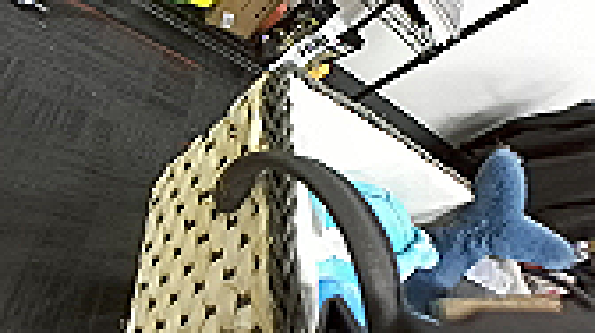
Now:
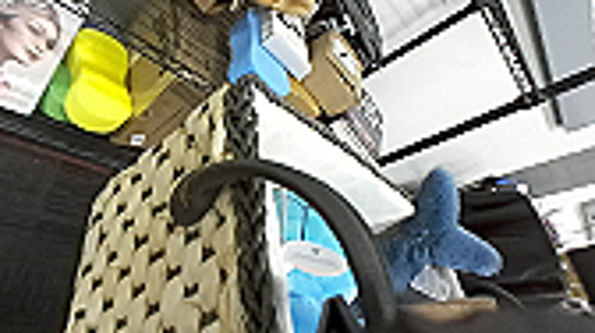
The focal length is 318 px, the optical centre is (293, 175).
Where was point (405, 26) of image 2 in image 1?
out of view
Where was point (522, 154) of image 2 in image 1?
out of view
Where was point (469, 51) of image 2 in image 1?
out of view
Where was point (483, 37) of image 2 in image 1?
out of view
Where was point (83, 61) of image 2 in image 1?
out of view
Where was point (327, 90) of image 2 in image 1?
out of view
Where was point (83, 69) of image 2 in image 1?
out of view
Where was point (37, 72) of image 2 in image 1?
out of view
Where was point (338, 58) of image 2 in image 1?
out of view
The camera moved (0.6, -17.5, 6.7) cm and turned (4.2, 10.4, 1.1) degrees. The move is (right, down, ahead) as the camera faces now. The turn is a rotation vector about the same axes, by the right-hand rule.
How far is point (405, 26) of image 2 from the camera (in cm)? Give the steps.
Match in image 1: out of view, so can't triangulate
Depth by eye ≈ 112.8 cm
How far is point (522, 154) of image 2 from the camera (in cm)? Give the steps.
Match in image 1: out of view, so can't triangulate
Depth by eye ≈ 165.3 cm
